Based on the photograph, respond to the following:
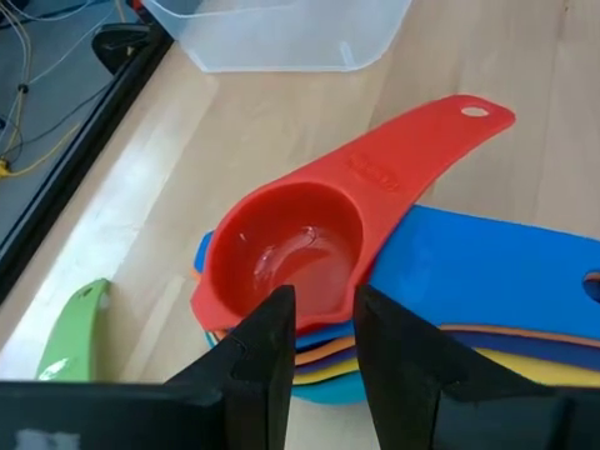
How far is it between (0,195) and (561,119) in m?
2.806

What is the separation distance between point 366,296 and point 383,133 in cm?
8.9

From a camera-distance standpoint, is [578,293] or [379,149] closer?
[578,293]

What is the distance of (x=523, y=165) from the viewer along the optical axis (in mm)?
199

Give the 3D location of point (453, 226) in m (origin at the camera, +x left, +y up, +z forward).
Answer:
(-0.052, -0.001, 0.139)

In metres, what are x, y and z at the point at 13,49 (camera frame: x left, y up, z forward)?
(2.645, 1.619, 3.616)

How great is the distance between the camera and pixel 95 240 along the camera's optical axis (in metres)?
0.293

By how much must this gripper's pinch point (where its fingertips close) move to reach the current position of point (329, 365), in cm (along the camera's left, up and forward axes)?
(-0.3, -2.6, 2.2)

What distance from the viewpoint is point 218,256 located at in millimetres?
149

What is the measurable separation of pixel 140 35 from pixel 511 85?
1.099ft

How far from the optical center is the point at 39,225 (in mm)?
320

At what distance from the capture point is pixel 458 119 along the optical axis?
0.547 ft

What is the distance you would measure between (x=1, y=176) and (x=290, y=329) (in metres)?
2.977

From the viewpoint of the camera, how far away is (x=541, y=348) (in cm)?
12.4

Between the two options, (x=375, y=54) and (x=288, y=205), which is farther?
(x=375, y=54)

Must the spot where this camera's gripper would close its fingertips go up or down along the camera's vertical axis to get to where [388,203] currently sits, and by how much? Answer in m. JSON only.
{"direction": "up", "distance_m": 0.028}

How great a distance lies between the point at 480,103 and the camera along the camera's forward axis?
6.84 inches

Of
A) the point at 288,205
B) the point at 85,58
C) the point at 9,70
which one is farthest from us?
the point at 9,70

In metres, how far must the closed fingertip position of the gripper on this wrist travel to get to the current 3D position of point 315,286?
0.040

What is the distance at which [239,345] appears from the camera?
0.070m

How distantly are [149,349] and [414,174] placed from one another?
17.3 cm

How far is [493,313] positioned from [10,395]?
4.81 inches

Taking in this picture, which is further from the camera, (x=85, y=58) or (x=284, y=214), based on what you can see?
(x=85, y=58)

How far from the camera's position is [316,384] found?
137 mm

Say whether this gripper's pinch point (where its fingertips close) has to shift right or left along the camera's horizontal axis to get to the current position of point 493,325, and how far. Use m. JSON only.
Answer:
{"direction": "right", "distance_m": 0.051}

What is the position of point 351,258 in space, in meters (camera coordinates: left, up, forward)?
(-0.019, -0.012, 0.149)

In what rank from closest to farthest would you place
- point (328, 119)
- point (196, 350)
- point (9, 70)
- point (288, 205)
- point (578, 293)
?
1. point (578, 293)
2. point (288, 205)
3. point (196, 350)
4. point (328, 119)
5. point (9, 70)
